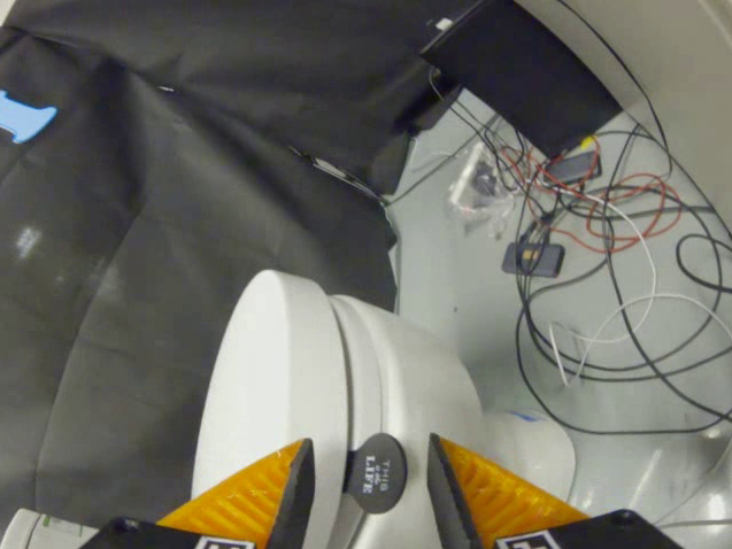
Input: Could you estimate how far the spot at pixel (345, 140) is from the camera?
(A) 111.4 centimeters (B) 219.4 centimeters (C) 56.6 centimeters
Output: A
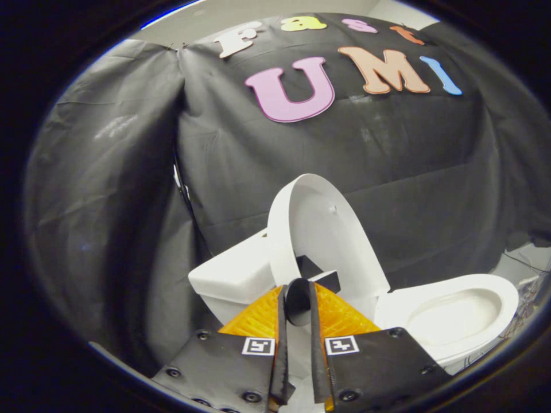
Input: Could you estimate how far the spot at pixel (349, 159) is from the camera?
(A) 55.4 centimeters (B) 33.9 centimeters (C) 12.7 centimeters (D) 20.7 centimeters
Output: A
